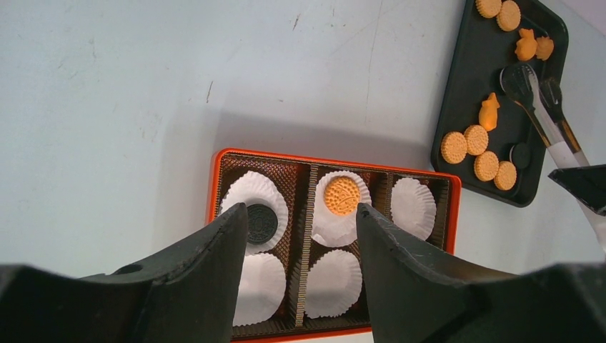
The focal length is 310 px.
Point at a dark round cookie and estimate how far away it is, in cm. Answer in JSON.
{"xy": [261, 216], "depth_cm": 35.4}
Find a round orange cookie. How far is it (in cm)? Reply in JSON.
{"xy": [341, 193], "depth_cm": 39.1}
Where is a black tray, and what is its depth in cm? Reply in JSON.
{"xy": [484, 48], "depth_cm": 49.9}
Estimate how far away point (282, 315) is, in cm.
36.4
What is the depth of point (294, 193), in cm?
37.3
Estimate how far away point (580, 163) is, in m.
0.386
